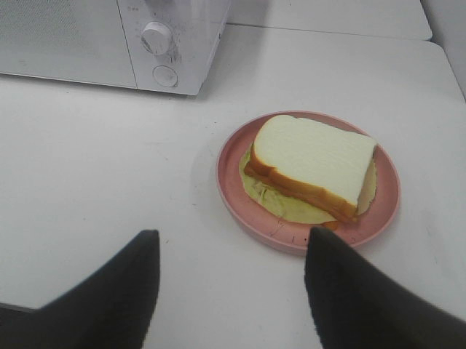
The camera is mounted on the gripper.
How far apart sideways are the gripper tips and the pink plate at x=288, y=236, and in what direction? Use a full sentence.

Relative to the jaws, the side-to-side position of the pink plate at x=288, y=236 is 6.3 cm right.

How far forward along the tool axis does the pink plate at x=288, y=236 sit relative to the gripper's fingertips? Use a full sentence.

The fingertips would draw even with the pink plate at x=288, y=236 after a forward move of 22.5 cm.

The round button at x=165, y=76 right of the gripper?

No

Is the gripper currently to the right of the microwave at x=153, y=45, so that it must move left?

Yes

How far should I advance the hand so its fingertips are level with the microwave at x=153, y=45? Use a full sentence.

In the gripper's forward direction, the gap from the tips to the microwave at x=153, y=45 measures 38.1 cm.

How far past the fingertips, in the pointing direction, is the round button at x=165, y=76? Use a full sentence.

Along the gripper's pointing direction, the round button at x=165, y=76 lies ahead of the fingertips by 42.3 cm.

